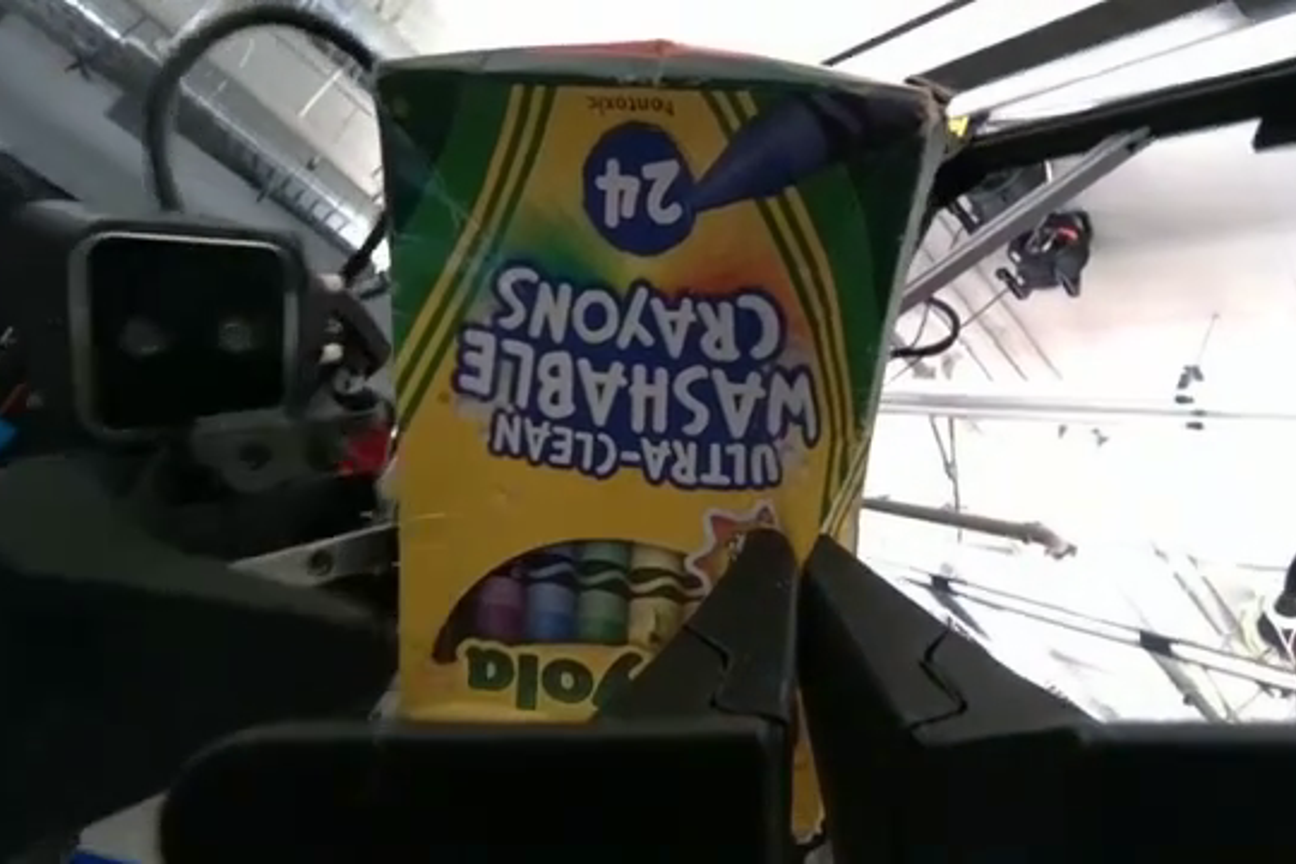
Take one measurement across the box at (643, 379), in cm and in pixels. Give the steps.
Physical span ≈ 6.8 cm
Edges: (399, 389), (881, 370)
Span in pixels = √((881 - 399)² + (389 - 370)²) = 482 px
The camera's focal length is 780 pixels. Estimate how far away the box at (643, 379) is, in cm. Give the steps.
Distance from the camera = focal length · physical span / span in pixels = 780 · 6.8 / 482 = 11.0 cm
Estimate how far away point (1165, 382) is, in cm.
289.0
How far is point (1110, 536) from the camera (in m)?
3.35
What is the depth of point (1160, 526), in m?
3.15
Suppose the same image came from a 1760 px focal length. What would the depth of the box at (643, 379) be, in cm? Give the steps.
Distance from the camera = focal length · physical span / span in pixels = 1760 · 6.8 / 482 = 24.8 cm
